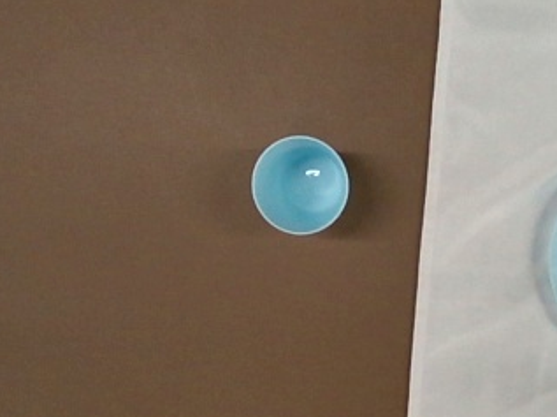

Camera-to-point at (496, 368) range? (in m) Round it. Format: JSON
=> {"value_m": 0.60}
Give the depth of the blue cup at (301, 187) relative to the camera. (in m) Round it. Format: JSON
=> {"value_m": 0.62}
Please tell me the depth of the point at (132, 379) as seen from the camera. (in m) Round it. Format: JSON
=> {"value_m": 0.66}
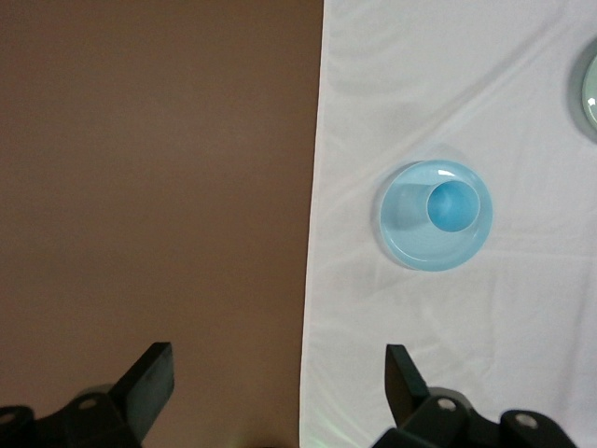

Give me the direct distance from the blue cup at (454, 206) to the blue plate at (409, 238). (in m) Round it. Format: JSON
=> {"value_m": 0.09}
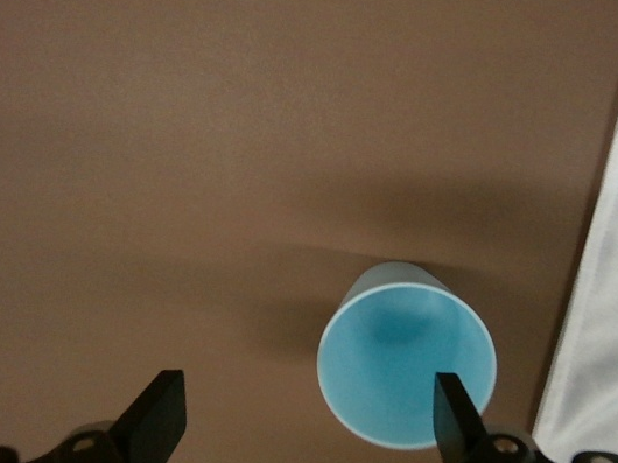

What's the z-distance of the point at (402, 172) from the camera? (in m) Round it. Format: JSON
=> {"value_m": 0.26}
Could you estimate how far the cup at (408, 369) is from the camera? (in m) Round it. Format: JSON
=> {"value_m": 0.25}
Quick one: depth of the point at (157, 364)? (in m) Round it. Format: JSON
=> {"value_m": 0.30}
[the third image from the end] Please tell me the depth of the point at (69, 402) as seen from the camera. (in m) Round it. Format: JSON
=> {"value_m": 0.67}
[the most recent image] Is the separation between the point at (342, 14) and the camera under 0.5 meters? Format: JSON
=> {"value": true}
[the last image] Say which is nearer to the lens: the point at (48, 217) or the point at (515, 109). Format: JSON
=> {"value": "point at (515, 109)"}
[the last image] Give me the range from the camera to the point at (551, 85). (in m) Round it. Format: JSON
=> {"value_m": 0.24}
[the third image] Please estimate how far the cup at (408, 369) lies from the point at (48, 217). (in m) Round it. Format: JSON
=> {"value_m": 0.24}
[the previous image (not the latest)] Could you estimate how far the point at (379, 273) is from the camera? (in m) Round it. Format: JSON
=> {"value_m": 0.62}
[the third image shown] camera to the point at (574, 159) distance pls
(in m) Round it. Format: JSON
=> {"value_m": 0.25}
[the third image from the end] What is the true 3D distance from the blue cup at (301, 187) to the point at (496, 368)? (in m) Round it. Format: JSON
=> {"value_m": 0.24}
